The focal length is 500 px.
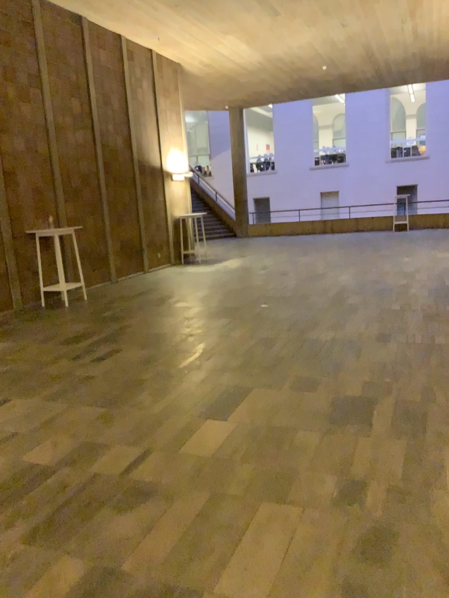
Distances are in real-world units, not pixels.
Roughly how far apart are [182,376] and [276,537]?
2126mm

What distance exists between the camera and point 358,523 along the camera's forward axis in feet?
7.10

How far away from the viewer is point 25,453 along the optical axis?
3021 millimetres

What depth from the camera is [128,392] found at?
152 inches

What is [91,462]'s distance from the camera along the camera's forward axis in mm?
2838

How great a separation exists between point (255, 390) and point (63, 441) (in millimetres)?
1385

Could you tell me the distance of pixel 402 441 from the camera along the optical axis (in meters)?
2.83

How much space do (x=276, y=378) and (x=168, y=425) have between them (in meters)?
1.05

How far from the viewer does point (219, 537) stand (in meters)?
2.13

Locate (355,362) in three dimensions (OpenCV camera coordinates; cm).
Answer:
(110, 58, 416)

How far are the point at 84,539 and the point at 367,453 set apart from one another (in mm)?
1511

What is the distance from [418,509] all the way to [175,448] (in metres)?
1.35

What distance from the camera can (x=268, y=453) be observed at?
9.19 feet

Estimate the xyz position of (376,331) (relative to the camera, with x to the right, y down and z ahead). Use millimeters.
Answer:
(1495, 384, 4891)

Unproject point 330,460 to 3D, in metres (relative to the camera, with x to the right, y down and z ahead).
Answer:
(0.57, 0.90, 2.69)

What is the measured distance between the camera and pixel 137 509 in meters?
2.37

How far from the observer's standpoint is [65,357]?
193 inches
